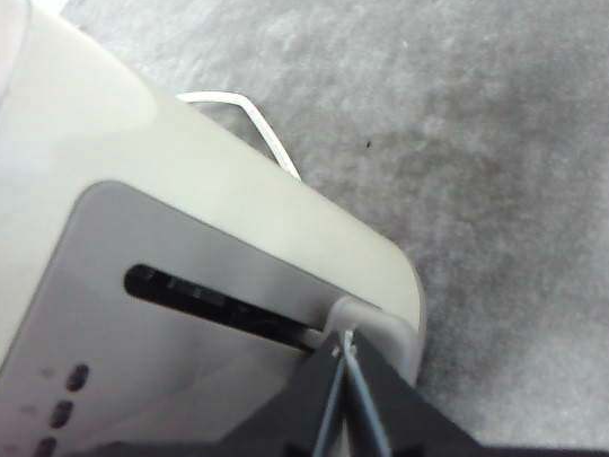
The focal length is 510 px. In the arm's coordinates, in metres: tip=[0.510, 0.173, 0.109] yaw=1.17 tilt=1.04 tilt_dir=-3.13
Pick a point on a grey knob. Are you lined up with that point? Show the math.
Grey knob: at (373, 325)
Where the gripper would land if it went straight down: (480, 433)
Offset right in the picture ≈ -0.007 m
Offset up in the picture ≈ 0.022 m
Picture right, in the arm's axes = (cos(yaw), sin(yaw)) = (cos(1.17), sin(1.17)) = (0.390, 0.921)
Picture up, in the arm's axes = (-sin(yaw), cos(yaw)) = (-0.921, 0.390)
Move = offset right × picture right + offset up × picture up = -0.007 × (0.390, 0.921) + 0.022 × (-0.921, 0.390) = (-0.023, 0.002) m
New position = tip + move = (0.510, 0.173) + (-0.023, 0.002) = (0.487, 0.175) m
Distance to move = √((-0.023)² + 0.002²) = 0.023 m
Lined up (within 0.02 m)? 0.023 ≥ 0.02, so no
